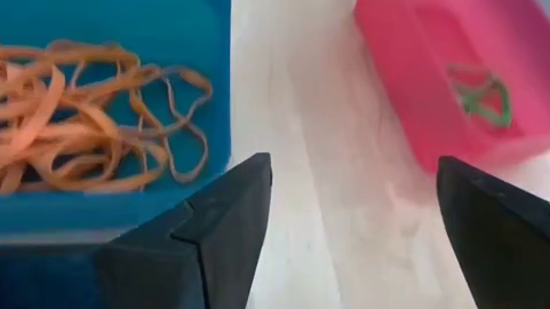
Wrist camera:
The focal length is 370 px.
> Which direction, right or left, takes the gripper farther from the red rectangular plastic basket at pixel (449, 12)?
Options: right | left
left
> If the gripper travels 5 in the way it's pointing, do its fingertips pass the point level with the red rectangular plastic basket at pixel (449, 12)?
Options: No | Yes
No
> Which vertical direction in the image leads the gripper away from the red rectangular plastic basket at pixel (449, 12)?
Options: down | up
down
